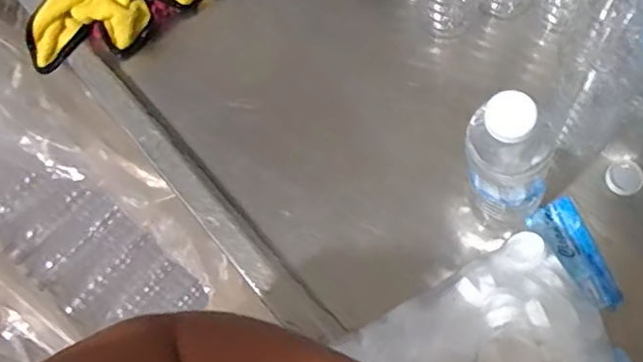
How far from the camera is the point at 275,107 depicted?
2.086 ft

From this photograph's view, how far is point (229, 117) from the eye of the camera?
61.5 centimetres

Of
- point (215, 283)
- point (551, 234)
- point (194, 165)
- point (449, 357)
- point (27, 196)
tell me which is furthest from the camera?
point (27, 196)

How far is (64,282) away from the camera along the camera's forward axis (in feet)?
2.95

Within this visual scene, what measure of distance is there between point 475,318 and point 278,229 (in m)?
0.20

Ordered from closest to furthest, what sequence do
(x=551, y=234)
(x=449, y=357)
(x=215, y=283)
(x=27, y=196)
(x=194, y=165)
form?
(x=449, y=357), (x=551, y=234), (x=194, y=165), (x=215, y=283), (x=27, y=196)

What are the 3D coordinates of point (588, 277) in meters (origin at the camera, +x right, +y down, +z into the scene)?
(0.225, 0.082, 0.501)

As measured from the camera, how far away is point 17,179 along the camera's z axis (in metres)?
0.84

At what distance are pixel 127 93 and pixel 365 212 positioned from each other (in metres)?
0.28

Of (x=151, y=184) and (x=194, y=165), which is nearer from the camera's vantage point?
(x=194, y=165)

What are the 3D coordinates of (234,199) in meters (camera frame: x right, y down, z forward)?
(-0.079, 0.017, 0.577)

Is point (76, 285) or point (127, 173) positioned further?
point (76, 285)

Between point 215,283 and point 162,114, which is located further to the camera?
point 215,283

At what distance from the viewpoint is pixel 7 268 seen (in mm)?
833

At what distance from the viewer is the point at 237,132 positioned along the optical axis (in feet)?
2.00

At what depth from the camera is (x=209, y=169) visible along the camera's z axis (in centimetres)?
58.3

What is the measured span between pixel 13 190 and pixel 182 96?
373 millimetres

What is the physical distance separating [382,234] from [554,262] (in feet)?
0.51

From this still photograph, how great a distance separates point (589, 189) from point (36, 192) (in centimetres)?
71.2

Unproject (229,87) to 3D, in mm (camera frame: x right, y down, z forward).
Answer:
(-95, -97, 635)

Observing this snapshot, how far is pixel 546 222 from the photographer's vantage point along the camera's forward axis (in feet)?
1.72

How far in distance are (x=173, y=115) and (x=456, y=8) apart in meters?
0.30

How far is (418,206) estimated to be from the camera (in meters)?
0.56
